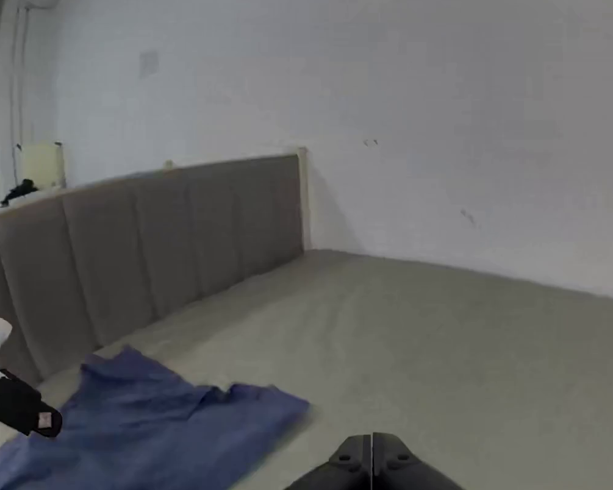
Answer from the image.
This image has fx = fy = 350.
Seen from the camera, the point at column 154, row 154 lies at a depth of 193.6 cm.
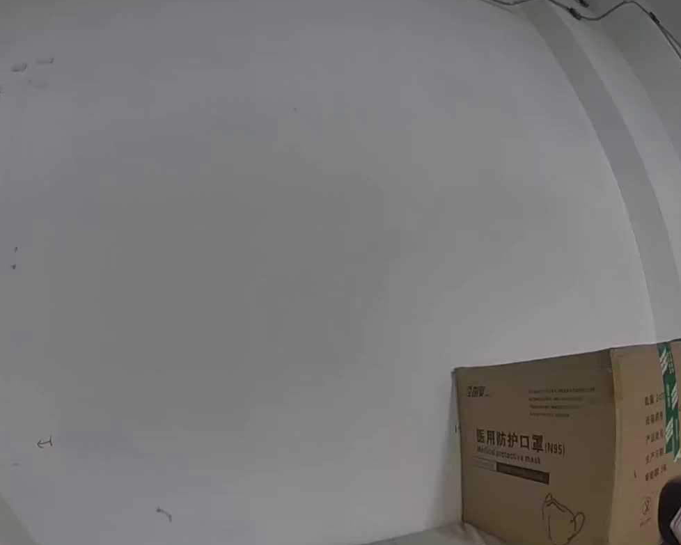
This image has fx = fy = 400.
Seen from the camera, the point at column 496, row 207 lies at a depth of 148.0 cm.
